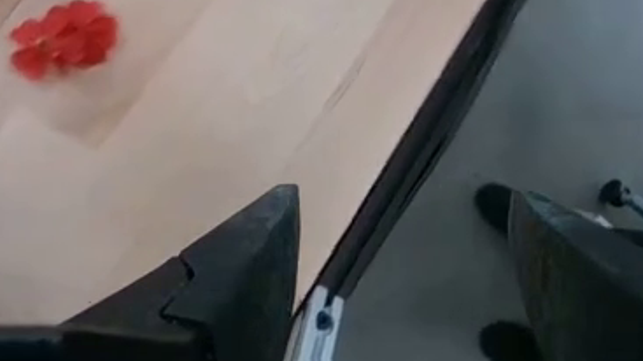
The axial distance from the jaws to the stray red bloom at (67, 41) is 187 mm.
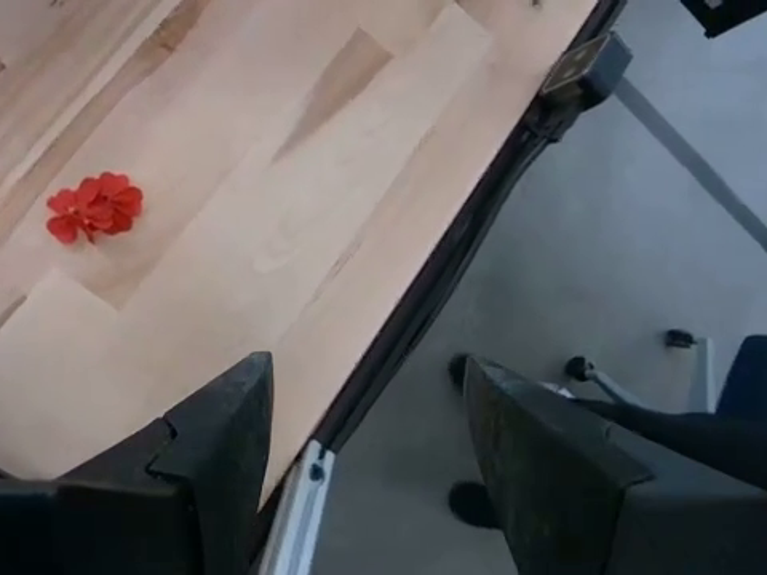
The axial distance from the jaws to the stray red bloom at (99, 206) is 195 mm.
